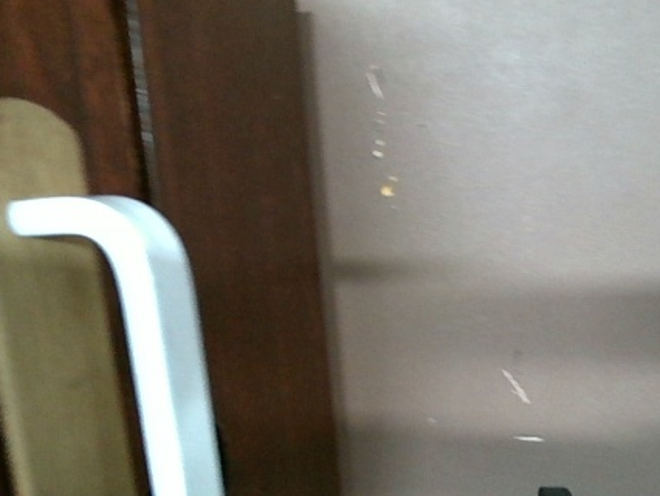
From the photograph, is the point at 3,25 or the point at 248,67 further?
the point at 248,67

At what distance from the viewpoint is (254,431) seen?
21.4cm

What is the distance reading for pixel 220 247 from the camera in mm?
200

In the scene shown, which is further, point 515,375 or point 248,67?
point 515,375

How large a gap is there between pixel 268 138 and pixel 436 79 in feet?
0.239

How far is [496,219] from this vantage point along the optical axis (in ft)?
0.797

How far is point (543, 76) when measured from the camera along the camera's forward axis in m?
0.228

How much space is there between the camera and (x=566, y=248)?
23.3cm

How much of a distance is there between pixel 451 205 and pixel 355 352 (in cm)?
8.2

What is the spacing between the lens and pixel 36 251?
0.133 m

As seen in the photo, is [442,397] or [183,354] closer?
[183,354]

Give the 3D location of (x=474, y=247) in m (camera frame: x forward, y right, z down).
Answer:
(0.248, 0.061, 0.000)

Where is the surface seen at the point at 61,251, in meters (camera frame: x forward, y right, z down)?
(0.139, -0.059, 0.001)

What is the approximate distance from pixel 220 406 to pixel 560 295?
0.455ft

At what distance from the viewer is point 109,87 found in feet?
0.528

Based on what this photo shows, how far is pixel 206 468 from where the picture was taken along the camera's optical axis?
129 millimetres

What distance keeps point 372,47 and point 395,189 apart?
0.198 feet

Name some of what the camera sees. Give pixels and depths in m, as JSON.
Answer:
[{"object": "white bar handle", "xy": [155, 408], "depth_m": 0.122}]
